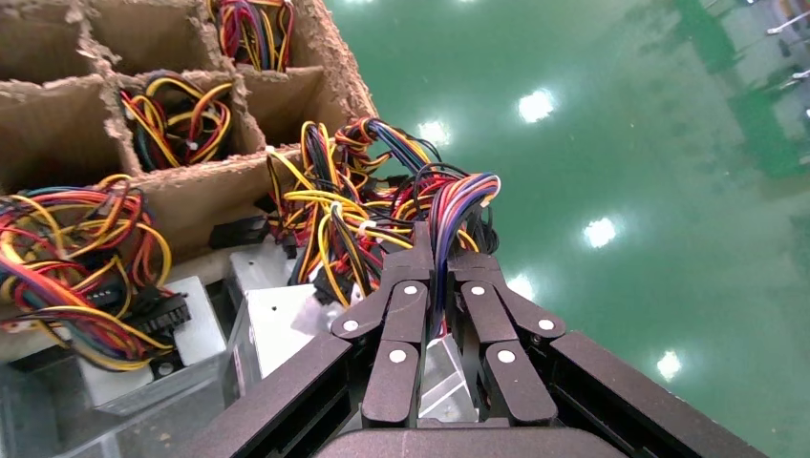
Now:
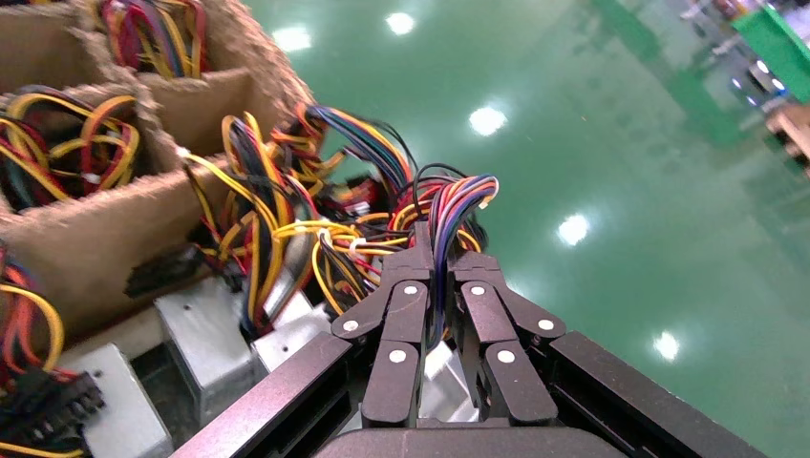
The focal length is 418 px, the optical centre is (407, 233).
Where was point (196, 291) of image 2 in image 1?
[259, 251]
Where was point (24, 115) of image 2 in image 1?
[154, 93]
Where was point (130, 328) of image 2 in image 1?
[203, 263]
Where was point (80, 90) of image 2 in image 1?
[194, 74]
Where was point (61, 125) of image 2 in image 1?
[175, 97]
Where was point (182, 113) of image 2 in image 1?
[263, 96]
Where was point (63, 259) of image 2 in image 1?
[170, 208]
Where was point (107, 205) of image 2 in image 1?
[207, 174]
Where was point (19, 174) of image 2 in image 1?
[144, 135]
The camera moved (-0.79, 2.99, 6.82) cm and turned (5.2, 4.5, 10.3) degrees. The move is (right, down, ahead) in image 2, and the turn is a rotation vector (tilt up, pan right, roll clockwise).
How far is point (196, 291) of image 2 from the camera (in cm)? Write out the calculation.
In image 1: (259, 251)
Lens distortion: small
Corrected for the turn = (259, 251) rotated by (-5.2, -4.5, -10.3) degrees = (229, 321)
Shift in x = 229 − 196 = 33 px
Pixels from centre = 229 − 407 = -178 px
Depth = (focal length × move right − pixels from centre × move ahead) ÷ shift = (418 × (-0.79) − (-178) × 6.82) ÷ 33 = (-330.22 − (-1213.96)) ÷ 33 = 883.74 ÷ 33 = 26.8 cm
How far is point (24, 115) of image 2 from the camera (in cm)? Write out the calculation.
In image 1: (154, 93)
Lens distortion: small
Corrected for the turn = (154, 93) rotated by (-5.2, -4.5, -10.3) degrees = (94, 179)
Shift in x = 94 − 24 = 70 px
Pixels from centre = 94 − 407 = -313 px
Depth = (focal length × move right − pixels from centre × move ahead) ÷ shift = (418 × (-0.79) − (-313) × 6.82) ÷ 70 = (-330.22 − (-2134.66)) ÷ 70 = 1804.44 ÷ 70 = 25.8 cm
